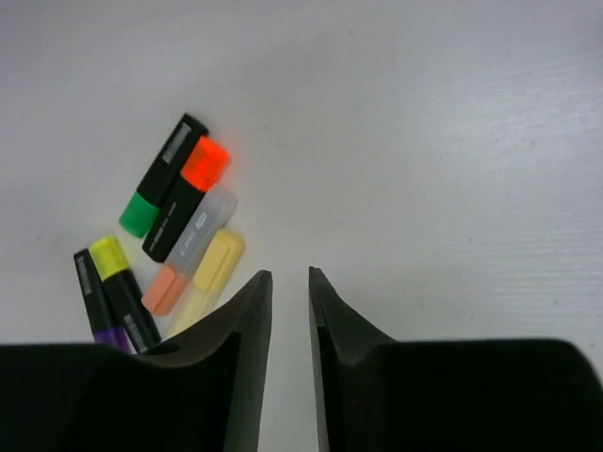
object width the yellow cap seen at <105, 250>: 0.025m
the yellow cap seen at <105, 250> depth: 0.305m
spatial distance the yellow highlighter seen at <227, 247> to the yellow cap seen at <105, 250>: 0.117m
